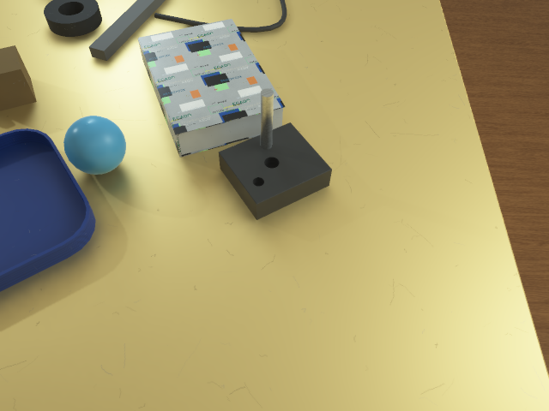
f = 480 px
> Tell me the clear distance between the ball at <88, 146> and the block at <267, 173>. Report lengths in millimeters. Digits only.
91
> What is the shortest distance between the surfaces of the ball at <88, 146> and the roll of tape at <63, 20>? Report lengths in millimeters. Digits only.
204
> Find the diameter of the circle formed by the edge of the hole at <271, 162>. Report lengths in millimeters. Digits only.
14
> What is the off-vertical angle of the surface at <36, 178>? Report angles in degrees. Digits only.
90
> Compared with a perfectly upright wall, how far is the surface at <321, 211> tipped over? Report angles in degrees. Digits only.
90
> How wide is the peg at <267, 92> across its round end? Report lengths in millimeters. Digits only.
11
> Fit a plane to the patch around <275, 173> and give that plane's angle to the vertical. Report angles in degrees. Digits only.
90
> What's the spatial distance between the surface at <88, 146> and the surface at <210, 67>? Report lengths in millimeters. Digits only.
170
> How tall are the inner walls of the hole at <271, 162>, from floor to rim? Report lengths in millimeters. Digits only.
11
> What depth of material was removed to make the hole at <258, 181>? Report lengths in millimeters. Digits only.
8
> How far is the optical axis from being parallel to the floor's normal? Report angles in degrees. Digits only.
37
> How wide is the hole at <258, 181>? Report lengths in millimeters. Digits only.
11
